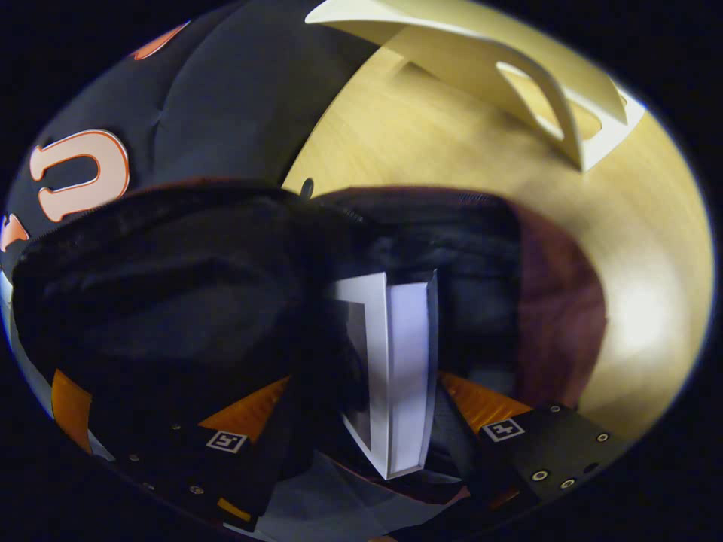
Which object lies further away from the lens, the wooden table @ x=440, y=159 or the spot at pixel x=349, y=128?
the spot at pixel x=349, y=128
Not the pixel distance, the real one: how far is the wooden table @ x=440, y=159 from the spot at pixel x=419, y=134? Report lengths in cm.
approximately 5.1 cm
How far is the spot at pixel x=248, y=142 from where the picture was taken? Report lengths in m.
approximately 0.363 m
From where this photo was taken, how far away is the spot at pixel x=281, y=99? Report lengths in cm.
approximately 31.6 cm
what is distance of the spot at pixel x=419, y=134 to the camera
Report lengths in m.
approximately 0.228 m
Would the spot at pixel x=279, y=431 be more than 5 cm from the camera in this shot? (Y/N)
Y
